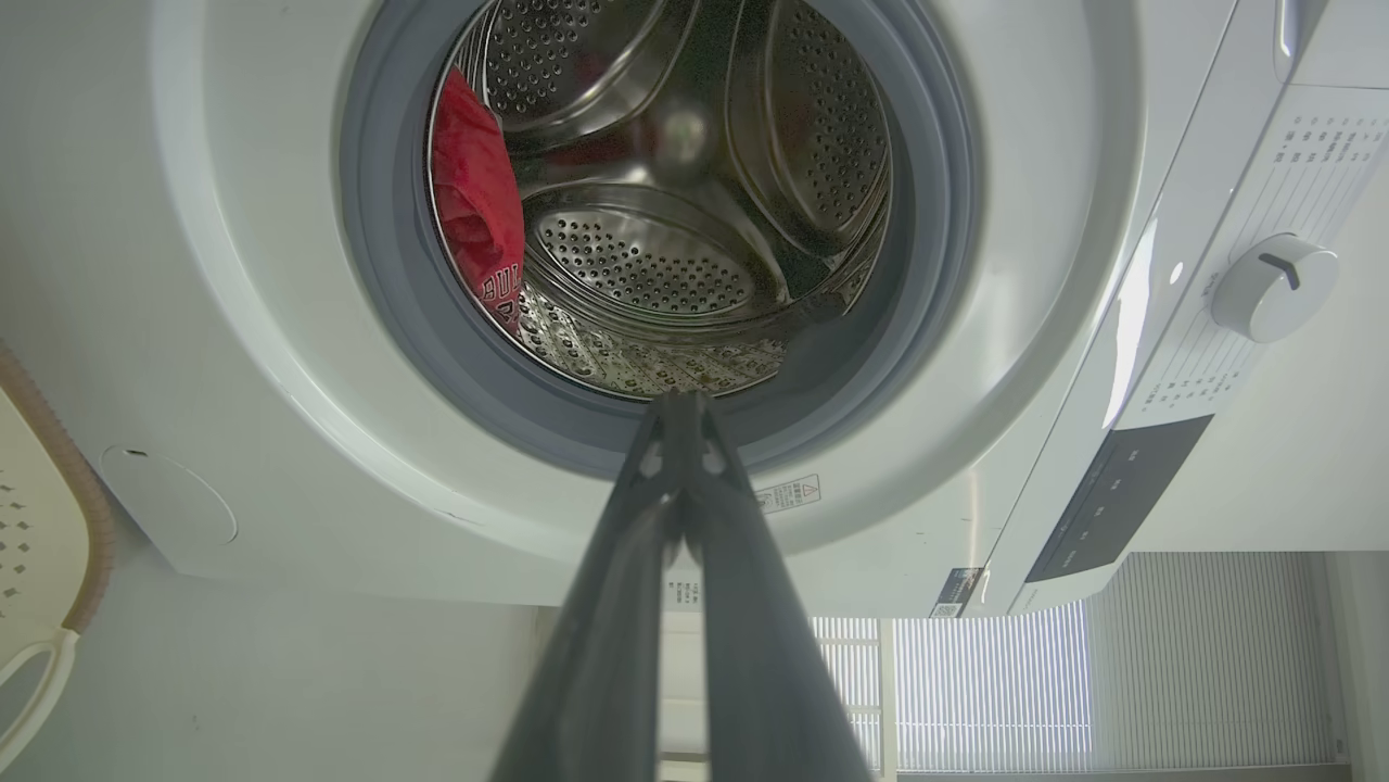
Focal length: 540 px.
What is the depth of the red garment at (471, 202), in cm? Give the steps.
Real span ≈ 5.7 cm
Opposite edges: (437, 211), (517, 192)
Span in pixels = √((517 - 437)² + (211 - 192)²) = 82 px
Depth = focal length × real span / span in pixels = 540 × 5.7 / 82 = 37.5 cm
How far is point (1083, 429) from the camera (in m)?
0.337
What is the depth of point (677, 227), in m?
0.681
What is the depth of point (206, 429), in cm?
36.5
